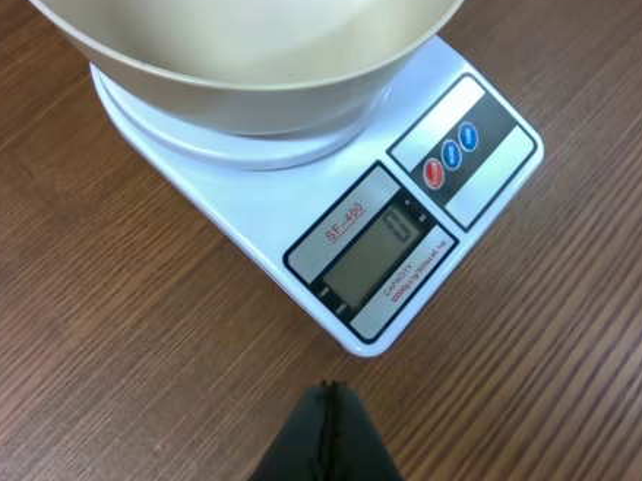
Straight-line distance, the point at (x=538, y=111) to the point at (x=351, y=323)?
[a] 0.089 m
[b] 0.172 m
b

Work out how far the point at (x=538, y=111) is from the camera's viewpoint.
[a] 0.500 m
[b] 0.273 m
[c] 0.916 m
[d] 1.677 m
b

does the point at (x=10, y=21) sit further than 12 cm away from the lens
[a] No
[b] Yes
b

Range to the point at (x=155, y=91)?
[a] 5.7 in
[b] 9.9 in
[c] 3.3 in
a

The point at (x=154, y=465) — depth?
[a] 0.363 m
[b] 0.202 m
b

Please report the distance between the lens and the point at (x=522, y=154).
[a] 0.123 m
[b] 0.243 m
b

